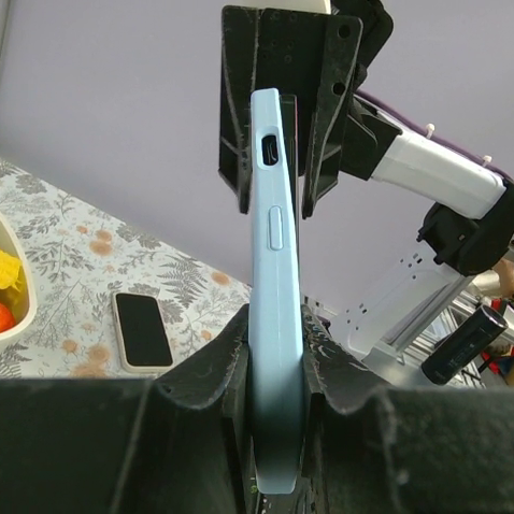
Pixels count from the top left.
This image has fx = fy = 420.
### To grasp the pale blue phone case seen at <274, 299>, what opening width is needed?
It's about 0.012 m across.

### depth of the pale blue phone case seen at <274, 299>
It's 0.104 m away.

